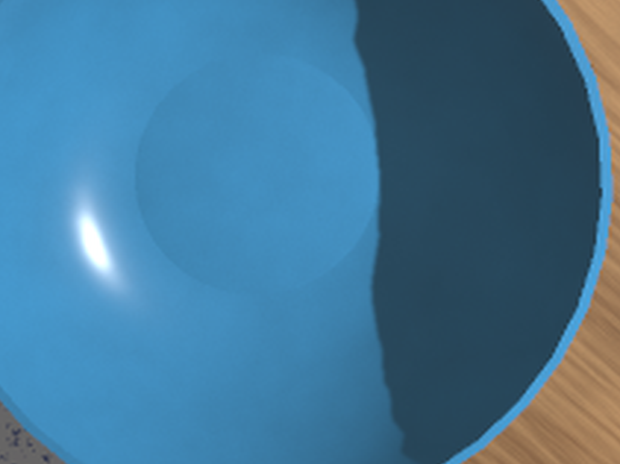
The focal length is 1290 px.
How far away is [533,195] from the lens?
0.40 meters

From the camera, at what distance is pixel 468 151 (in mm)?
414

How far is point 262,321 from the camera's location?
0.43 meters

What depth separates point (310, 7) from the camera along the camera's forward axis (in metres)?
0.41

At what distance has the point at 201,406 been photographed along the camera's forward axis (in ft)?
1.37

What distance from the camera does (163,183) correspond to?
0.42 m

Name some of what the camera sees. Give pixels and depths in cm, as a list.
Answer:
- bowl (268, 189): 42.4 cm

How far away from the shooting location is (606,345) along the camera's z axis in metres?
0.45
